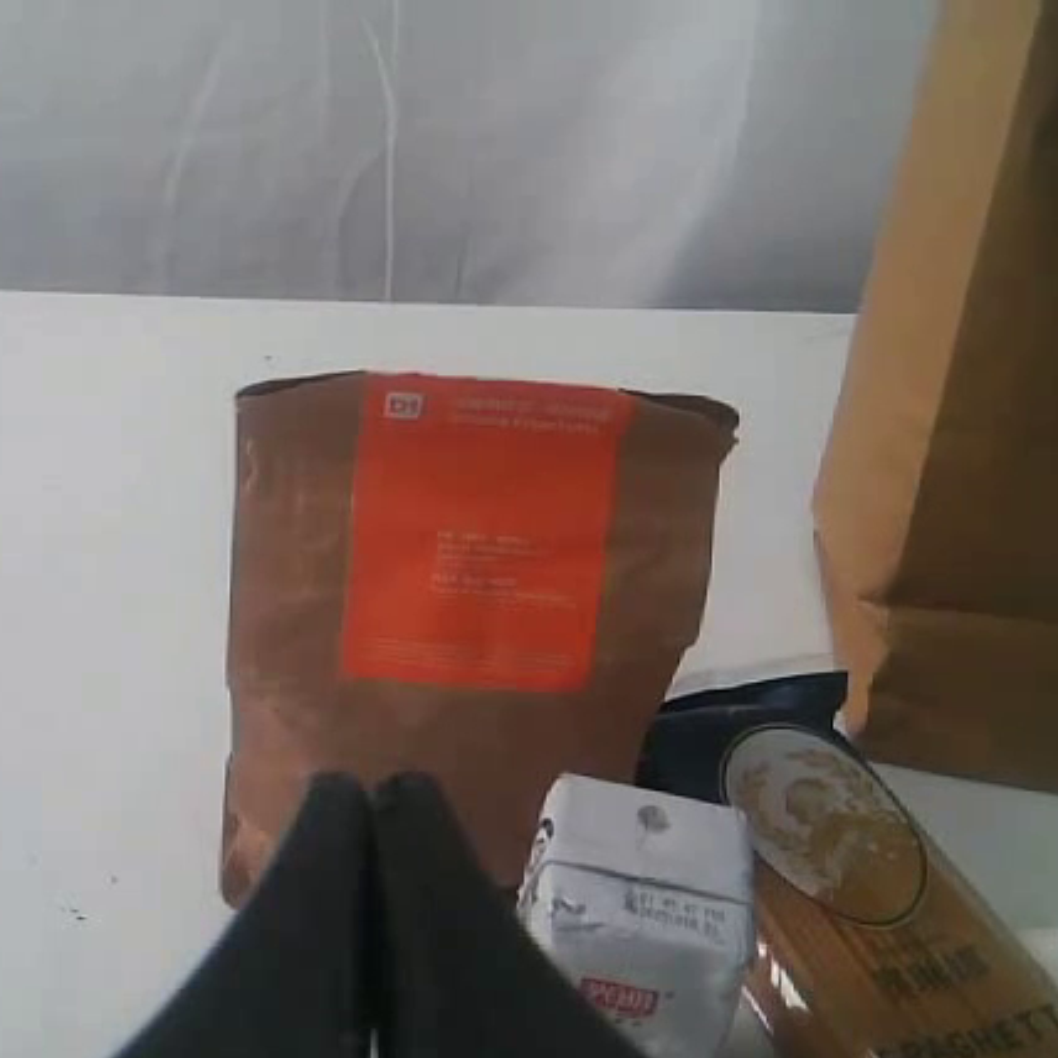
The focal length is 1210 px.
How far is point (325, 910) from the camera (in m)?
0.089
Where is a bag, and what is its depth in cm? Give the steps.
Pixel: (470, 557)
Opposite edges: (231, 634), (681, 651)
Size in pixels = sqrt((681 - 231)**2 + (651 - 634)**2) = 450 px
Actual size ~ 11.8 cm
Distance = focal length * actual size / size in pixels = 1210 * 11.8 / 450 = 31.7 cm
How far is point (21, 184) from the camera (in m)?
0.764
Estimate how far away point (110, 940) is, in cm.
35.6
